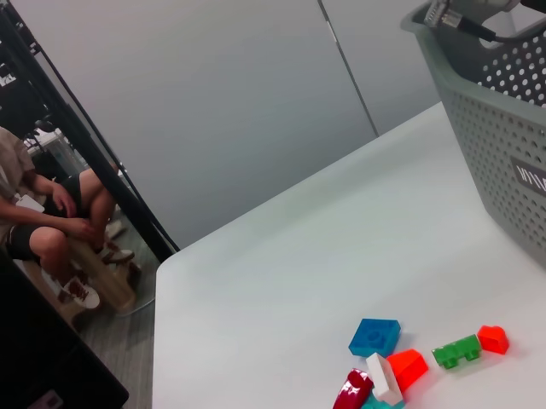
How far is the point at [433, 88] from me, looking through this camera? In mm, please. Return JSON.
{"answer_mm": 792}
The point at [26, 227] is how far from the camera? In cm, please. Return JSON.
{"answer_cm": 202.9}
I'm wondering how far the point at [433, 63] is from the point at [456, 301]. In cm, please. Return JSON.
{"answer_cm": 17.9}
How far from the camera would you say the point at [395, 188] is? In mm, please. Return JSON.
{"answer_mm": 583}
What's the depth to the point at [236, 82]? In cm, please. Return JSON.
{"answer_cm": 76.5}
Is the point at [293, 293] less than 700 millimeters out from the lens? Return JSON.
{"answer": true}
